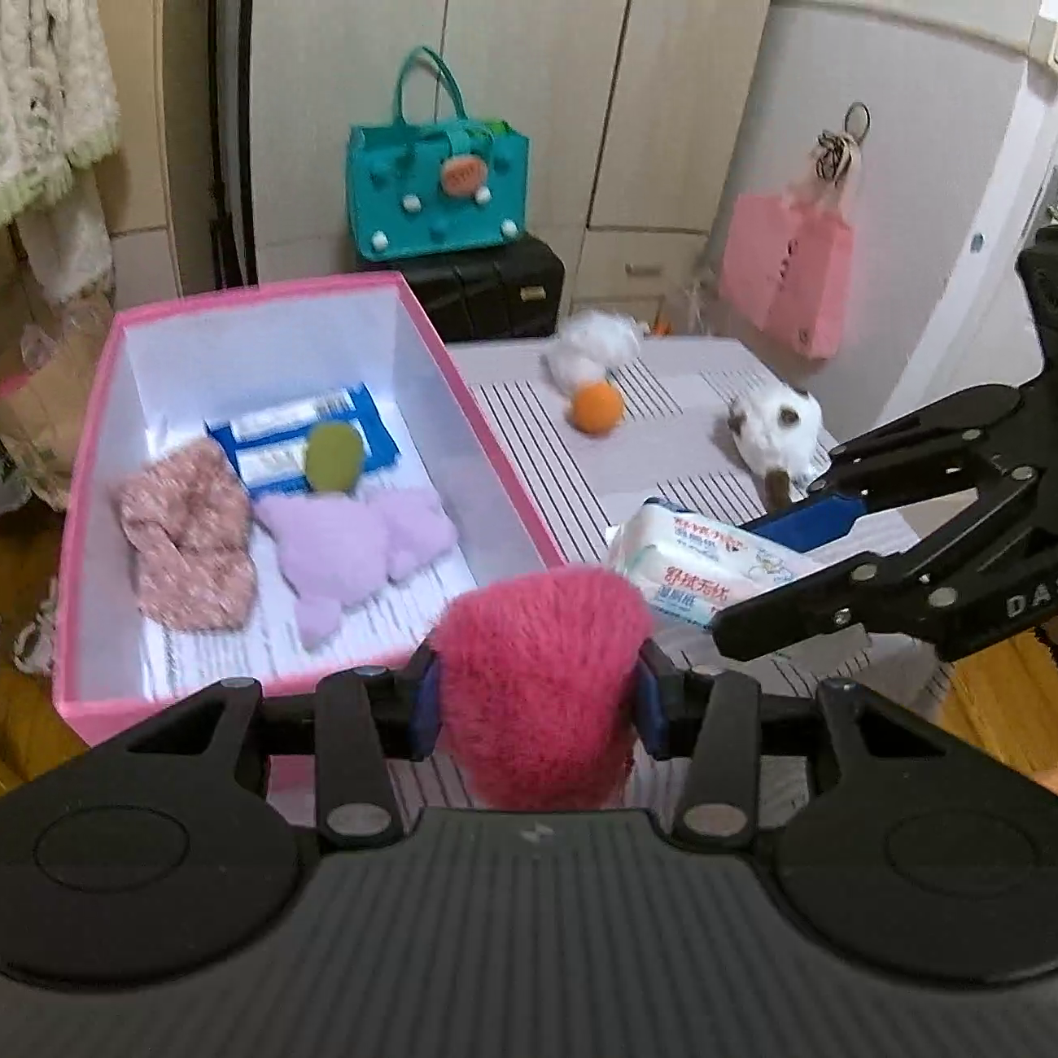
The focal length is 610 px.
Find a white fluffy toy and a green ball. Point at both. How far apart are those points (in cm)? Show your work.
White fluffy toy: at (596, 345), depth ≈ 48.5 cm
Green ball: at (334, 455), depth ≈ 35.8 cm
Gap in the image plane ≈ 20.0 cm
Depth gap = 48.5 − 35.8 = 12.7 cm
Total distance = √(gap in the image plane² + depth gap²) = √(20.0² + 12.7²) = 23.7 cm
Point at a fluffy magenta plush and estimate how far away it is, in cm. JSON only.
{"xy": [539, 680], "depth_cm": 12.3}
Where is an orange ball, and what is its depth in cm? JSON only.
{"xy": [596, 406], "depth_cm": 46.0}
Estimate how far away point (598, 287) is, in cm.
135.5
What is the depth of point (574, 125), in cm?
103.4
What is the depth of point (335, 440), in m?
0.361
